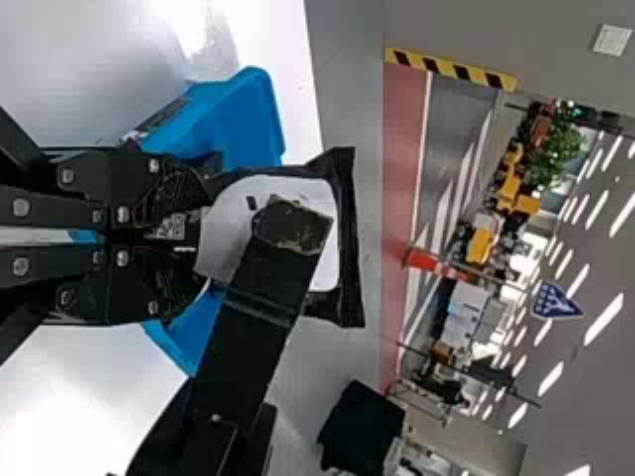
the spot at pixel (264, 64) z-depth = 0.53 m
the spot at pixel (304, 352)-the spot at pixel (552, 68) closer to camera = the spot at pixel (552, 68)
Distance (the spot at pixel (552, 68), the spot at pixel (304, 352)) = 2.46 m
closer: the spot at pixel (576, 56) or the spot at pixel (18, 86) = the spot at pixel (18, 86)
